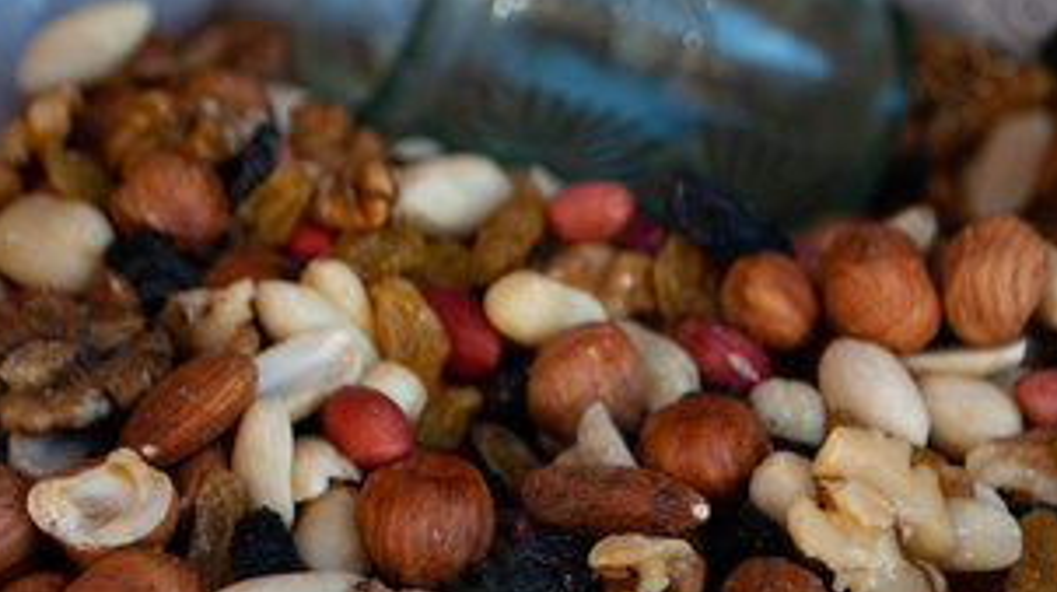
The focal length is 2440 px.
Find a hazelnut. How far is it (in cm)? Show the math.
Location: (106, 506)
Edges: (29, 513), (176, 499)
Size in the image = √((176 - 29)² + (513 - 499)²) = 148 px
Physical size ≈ 1.6 cm
Depth = focal length · physical size / size in the image = 2440 · 1.6 / 148 = 26.4 cm
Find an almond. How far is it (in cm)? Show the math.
Location: (610, 499)
Edges: (516, 492), (708, 509)
Size in the image = √((708 - 516)² + (509 - 492)²) = 193 px
Physical size ≈ 2.1 cm
Depth = focal length · physical size / size in the image = 2440 · 2.1 / 193 = 26.5 cm
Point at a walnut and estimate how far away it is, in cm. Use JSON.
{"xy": [61, 359], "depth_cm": 28.1}
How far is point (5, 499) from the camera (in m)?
0.27
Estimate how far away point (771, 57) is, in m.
0.35
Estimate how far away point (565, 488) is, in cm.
27.1
